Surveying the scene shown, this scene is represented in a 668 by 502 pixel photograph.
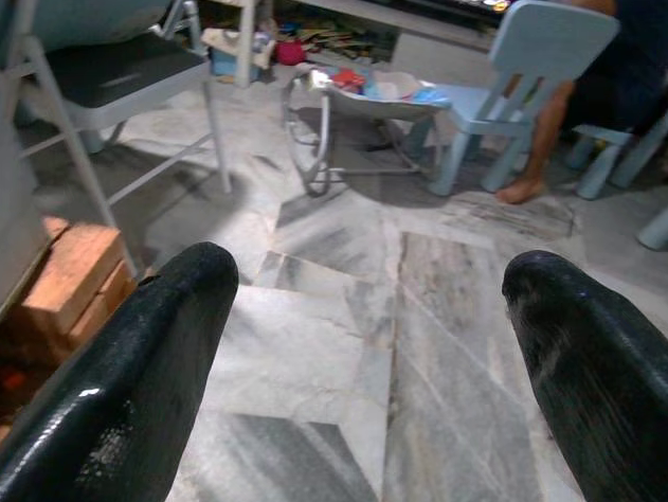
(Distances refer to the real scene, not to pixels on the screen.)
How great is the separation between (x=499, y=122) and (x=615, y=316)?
58.53 inches

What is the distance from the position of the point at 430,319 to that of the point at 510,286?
1.033m

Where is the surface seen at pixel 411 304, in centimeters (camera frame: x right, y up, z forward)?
(20.2, -13.9, 112.0)

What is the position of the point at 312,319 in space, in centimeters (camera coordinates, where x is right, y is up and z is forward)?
(-5.0, -16.2, 102.3)

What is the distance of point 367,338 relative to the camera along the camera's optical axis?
1016 millimetres

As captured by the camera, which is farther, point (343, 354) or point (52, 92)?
point (343, 354)

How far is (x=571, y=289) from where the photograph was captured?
7.7 cm

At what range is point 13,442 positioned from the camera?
5.2cm

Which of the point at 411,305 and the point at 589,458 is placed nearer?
the point at 589,458

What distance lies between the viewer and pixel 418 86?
148.2cm

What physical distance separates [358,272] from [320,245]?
13.7 cm

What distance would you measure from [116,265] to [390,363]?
61.7 cm

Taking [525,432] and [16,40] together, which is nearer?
[16,40]

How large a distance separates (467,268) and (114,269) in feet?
3.056

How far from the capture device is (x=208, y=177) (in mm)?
1318

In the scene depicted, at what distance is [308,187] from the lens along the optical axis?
4.542ft

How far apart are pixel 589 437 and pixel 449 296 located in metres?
1.138

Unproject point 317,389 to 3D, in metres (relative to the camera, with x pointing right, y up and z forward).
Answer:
(-0.036, -0.291, 0.903)

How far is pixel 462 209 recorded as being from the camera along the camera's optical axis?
148.4cm

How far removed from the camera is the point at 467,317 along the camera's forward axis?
1.129 metres

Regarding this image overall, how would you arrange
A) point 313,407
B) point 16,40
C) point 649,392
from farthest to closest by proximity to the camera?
point 313,407 → point 16,40 → point 649,392

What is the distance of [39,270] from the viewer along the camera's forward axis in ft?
2.410

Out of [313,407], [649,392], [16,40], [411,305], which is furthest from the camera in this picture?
[411,305]
